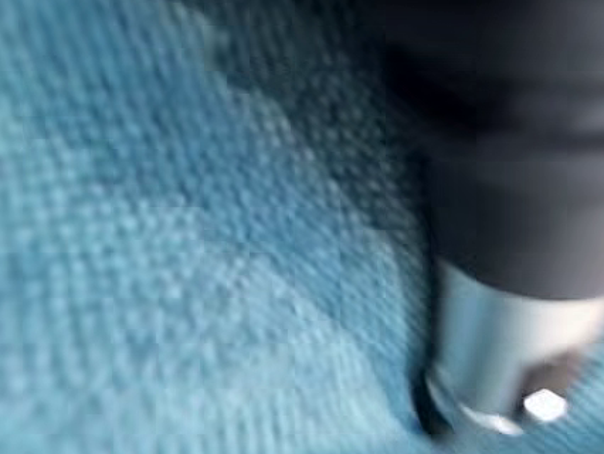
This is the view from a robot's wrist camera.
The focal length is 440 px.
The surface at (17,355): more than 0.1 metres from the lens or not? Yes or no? no
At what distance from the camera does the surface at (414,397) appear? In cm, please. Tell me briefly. The surface at (414,397) lies at roughly 10 centimetres from the camera.
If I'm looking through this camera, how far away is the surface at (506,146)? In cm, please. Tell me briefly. The z-distance from the camera to the surface at (506,146) is 6 centimetres.
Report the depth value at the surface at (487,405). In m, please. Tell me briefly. The camera is separated from the surface at (487,405) by 0.09 metres.
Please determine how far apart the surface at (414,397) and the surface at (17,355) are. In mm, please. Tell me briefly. Between the surface at (414,397) and the surface at (17,355), the distance is 77 millimetres.
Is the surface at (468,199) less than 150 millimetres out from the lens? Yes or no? yes
